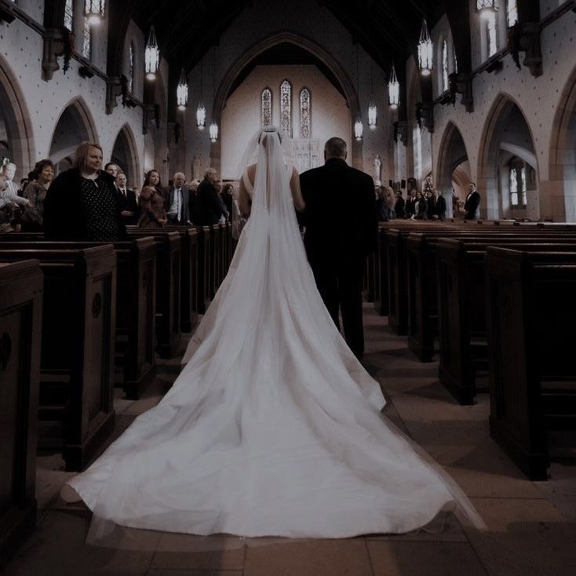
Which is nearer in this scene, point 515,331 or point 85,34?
point 515,331

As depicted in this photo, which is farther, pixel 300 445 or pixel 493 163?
pixel 493 163

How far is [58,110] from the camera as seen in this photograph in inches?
434

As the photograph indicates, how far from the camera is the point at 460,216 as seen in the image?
743 inches

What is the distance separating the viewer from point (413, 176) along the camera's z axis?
19.1 metres

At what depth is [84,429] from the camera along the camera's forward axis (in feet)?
7.31

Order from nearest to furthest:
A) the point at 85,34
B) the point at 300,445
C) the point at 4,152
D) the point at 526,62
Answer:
the point at 300,445 → the point at 526,62 → the point at 85,34 → the point at 4,152

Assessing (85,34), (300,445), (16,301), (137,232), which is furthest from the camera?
(85,34)

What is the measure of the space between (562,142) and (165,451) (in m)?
10.4

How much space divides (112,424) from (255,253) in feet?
3.90

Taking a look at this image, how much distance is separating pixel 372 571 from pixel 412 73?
19317 mm

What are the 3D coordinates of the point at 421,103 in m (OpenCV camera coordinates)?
(4.21, -5.81, 16.72)

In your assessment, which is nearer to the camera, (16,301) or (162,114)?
(16,301)

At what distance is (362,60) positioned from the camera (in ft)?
66.9

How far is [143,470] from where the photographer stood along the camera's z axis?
6.31 ft

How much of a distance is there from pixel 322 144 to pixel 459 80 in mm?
8848

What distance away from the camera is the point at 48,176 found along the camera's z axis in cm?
512

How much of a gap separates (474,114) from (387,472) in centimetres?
1376

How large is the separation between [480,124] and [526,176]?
7692 mm

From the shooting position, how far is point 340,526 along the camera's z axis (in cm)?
167

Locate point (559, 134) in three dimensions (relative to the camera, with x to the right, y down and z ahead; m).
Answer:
(5.13, -2.89, 10.03)

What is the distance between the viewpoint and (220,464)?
199 centimetres

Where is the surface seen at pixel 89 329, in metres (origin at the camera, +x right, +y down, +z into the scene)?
(-0.85, 0.18, 2.29)
